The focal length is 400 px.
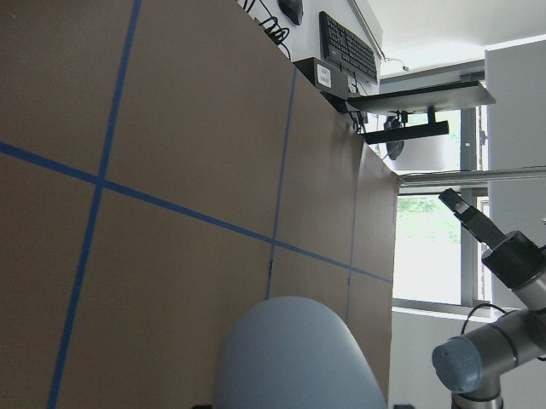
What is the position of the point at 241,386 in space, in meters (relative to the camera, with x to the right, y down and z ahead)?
(-0.012, 0.067, 0.147)

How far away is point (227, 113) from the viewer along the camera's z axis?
27.16 inches

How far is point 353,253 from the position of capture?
44.97 inches

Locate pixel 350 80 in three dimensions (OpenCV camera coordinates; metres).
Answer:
(0.262, -0.428, 1.346)

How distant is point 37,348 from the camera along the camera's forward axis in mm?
424

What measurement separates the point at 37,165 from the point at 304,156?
590 millimetres

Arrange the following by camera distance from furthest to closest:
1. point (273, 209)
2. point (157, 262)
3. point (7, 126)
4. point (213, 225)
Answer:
point (273, 209) > point (213, 225) > point (157, 262) > point (7, 126)

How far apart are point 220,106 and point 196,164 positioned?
0.120 m

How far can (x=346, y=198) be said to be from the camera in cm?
111.1

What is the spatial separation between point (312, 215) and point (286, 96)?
28.0 cm

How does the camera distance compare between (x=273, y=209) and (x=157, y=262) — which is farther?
(x=273, y=209)

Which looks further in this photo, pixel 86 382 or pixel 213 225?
pixel 213 225

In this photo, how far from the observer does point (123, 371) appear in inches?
20.09

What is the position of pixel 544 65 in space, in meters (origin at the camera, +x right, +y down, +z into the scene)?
(1.707, -0.888, 2.472)

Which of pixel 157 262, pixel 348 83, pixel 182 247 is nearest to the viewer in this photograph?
pixel 157 262

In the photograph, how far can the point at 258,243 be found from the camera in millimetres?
758

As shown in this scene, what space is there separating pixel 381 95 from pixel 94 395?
0.889 meters

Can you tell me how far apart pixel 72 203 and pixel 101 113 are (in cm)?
11.7

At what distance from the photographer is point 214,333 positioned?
2.144ft

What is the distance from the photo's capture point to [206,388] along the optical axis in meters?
0.634

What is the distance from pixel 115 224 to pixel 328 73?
0.809 m

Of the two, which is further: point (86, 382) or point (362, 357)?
point (86, 382)

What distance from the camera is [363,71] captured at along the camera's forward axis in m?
1.453
